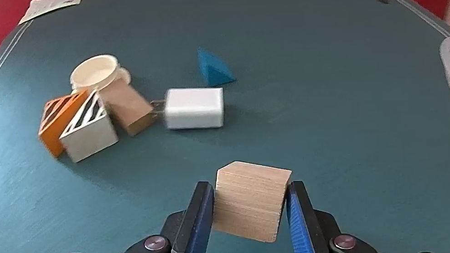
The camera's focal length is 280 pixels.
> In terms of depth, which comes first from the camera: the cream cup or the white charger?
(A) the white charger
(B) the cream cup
A
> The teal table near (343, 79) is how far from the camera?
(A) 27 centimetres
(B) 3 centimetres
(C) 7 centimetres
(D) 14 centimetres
A
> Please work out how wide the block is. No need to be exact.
3 centimetres
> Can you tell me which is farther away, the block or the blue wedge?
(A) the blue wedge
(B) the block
A
